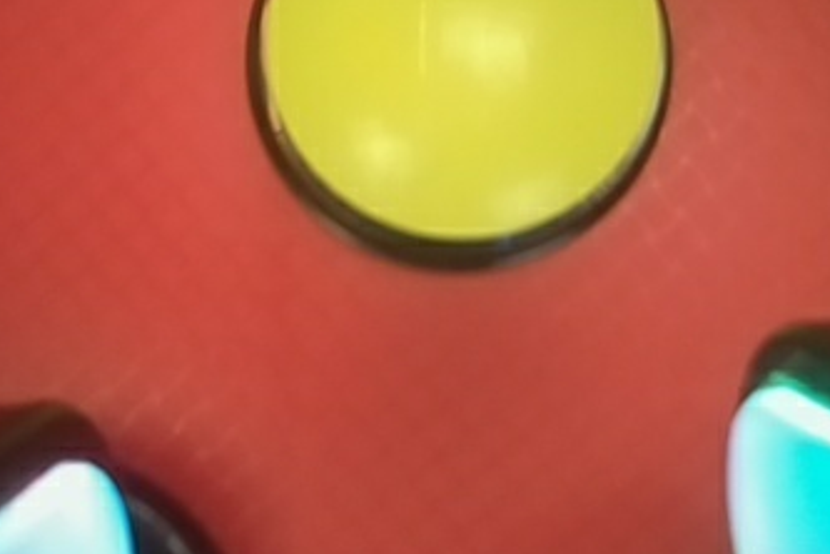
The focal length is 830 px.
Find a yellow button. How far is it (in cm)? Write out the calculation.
Location: (464, 28)
Edges: (257, 49), (666, 49)
Size in the image = 666 - 257 = 409 px
Real size: about 7.2 cm
Depth = focal length * real size / size in the image = 830 * 7.2 / 409 = 14.6 cm
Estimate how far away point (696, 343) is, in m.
0.178
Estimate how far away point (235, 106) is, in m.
0.177
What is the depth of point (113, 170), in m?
0.177
